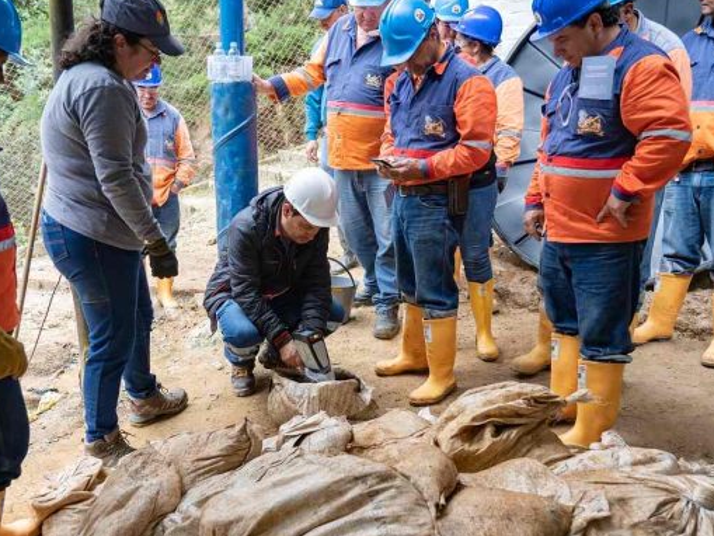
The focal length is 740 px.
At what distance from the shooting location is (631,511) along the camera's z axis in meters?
2.09

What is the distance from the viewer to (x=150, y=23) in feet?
8.74

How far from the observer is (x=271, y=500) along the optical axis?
194 centimetres

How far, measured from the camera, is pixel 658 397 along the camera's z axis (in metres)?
3.79

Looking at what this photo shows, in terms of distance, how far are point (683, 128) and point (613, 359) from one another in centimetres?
92

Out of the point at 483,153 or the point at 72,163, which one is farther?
the point at 483,153

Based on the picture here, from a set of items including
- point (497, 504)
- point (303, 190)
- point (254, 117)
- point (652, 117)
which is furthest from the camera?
point (254, 117)

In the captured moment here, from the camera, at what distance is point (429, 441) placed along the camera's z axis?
2.58 metres

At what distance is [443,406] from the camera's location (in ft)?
12.0

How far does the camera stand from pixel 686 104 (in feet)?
8.81

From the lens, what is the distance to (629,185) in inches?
105

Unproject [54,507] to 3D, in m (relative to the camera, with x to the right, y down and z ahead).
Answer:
(-1.04, 0.82, 2.48)

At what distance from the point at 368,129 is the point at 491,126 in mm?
1149

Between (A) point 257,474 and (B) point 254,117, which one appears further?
(B) point 254,117

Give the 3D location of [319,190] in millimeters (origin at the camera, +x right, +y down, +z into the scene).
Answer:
(-168, -342, 3230)

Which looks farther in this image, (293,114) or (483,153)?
(293,114)

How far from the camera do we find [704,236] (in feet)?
14.6

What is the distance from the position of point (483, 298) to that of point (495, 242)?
1885 mm

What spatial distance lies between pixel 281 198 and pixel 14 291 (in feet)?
4.75

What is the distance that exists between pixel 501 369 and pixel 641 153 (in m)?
1.79

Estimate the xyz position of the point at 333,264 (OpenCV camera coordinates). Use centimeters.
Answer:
(-19, -3, 590)

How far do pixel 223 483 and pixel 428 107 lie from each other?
1.99m

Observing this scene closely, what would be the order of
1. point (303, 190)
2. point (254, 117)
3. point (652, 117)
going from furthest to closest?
point (254, 117) → point (303, 190) → point (652, 117)
